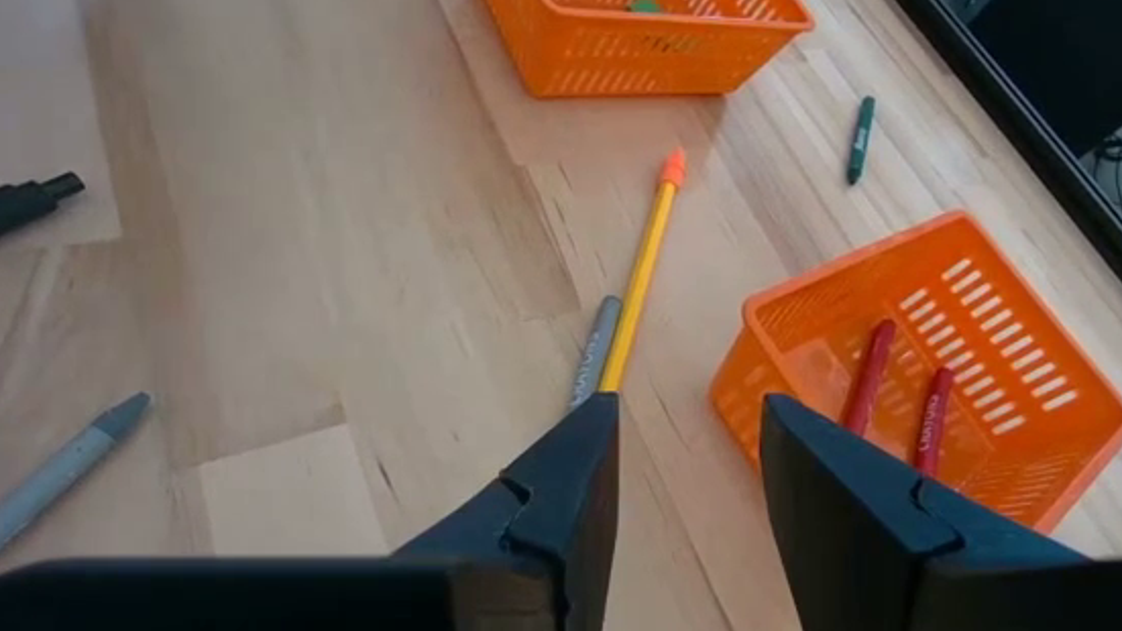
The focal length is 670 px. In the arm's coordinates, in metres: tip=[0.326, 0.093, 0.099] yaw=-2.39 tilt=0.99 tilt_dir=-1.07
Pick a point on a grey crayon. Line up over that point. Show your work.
Grey crayon: at (80, 454)
Where the gripper would land: (535, 566)
Offset right in the image ≈ -0.122 m
Offset up in the image ≈ 0.016 m
Image right, in the arm's axes = (cos(yaw), sin(yaw)) = (cos(-2.39), sin(-2.39)) = (-0.731, -0.683)
Image up, in the arm's axes = (-sin(yaw), cos(yaw)) = (0.683, -0.731)
Move = offset right · image right + offset up · image up = -0.122 · (-0.731, -0.683) + 0.016 · (0.683, -0.731) = (0.100, 0.072) m
New position = tip + move = (0.326, 0.093) + (0.100, 0.072) = (0.426, 0.165) m
Length of the move = √(0.100² + 0.072²) = 0.123 m
Already lined up (within 0.02 m)? 0.123 ≥ 0.02, so no
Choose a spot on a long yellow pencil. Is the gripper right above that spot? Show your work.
Long yellow pencil: at (672, 169)
Where the gripper would land: (535, 566)
Offset right in the image ≈ 0.048 m
Offset up in the image ≈ 0.178 m
Image right, in the arm's axes = (cos(yaw), sin(yaw)) = (cos(-2.39), sin(-2.39)) = (-0.731, -0.683)
Image up, in the arm's axes = (-sin(yaw), cos(yaw)) = (0.683, -0.731)
Move = offset right · image right + offset up · image up = 0.048 · (-0.731, -0.683) + 0.178 · (0.683, -0.731) = (0.086, -0.163) m
New position = tip + move = (0.326, 0.093) + (0.086, -0.163) = (0.412, -0.070) m
Length of the move = √(0.086² + (-0.163)²) = 0.184 m
Lined up (within 0.02 m)? 0.184 ≥ 0.02, so no
